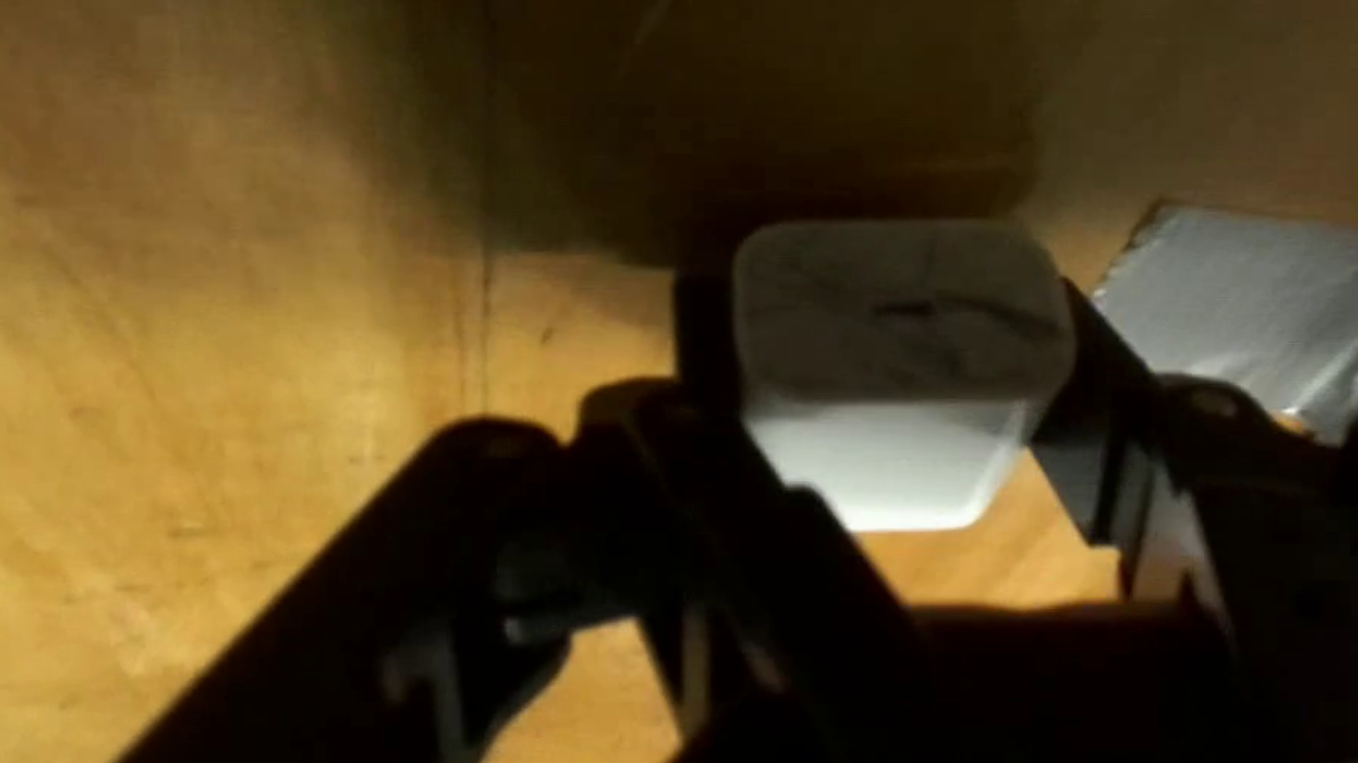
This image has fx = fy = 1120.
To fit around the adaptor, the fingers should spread 0.039m.
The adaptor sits 0.136m from the camera.
